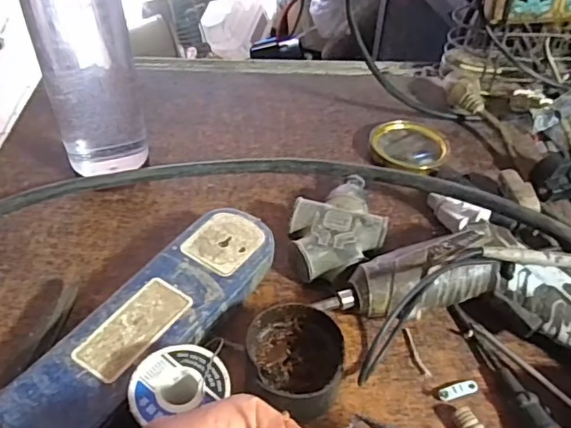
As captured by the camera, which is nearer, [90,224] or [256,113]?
[90,224]

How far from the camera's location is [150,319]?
0.33 meters

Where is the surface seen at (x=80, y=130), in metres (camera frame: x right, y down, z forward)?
(-0.152, -0.062, 0.407)

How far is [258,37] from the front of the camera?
1.99 m

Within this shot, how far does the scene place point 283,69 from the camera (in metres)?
0.61

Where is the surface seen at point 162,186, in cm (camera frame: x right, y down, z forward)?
(-10.2, -2.3, 45.5)

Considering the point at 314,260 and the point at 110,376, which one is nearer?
the point at 110,376

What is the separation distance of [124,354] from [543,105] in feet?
1.35

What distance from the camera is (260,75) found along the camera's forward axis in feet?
1.95

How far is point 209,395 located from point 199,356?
0.02 meters

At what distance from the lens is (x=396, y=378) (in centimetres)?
34.3

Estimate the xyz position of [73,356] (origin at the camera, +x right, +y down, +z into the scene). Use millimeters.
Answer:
(-122, 82, 305)

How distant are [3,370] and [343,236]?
236 millimetres

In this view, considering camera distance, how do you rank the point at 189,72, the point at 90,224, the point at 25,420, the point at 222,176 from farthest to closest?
the point at 189,72, the point at 222,176, the point at 90,224, the point at 25,420

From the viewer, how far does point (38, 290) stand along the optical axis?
37.6 centimetres

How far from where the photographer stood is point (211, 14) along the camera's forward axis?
189.9 centimetres

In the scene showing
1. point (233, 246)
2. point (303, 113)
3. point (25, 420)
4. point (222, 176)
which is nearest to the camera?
point (25, 420)

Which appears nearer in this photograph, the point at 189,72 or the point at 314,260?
the point at 314,260

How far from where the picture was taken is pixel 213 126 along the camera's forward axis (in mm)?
520

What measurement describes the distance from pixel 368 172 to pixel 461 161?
0.10 meters

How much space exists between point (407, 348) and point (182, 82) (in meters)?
0.36

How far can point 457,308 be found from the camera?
0.38 meters

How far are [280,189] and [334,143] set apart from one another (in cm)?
7.9
